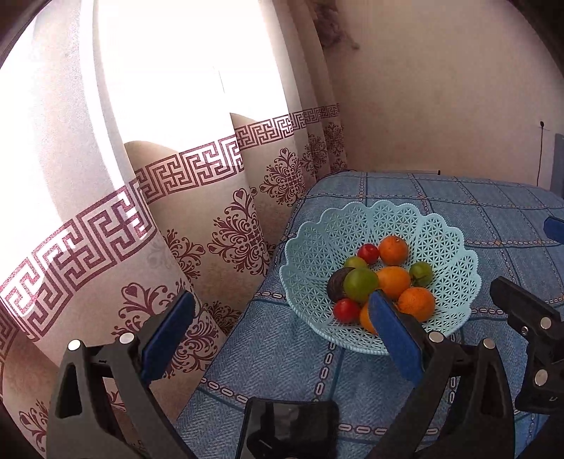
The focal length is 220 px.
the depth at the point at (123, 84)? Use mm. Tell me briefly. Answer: In this image, the depth of the point at (123, 84) is roughly 168 millimetres.
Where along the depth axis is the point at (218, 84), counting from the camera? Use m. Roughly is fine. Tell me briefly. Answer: In camera coordinates, the point at (218, 84) has a depth of 0.22 metres.
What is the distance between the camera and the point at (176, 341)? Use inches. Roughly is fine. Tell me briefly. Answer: The point at (176, 341) lies at roughly 3 inches from the camera.
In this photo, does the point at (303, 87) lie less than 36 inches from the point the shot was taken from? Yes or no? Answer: Yes
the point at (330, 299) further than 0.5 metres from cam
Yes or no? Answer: No
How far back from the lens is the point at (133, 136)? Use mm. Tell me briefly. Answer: Measured from the camera, the point at (133, 136) is 210 millimetres away.
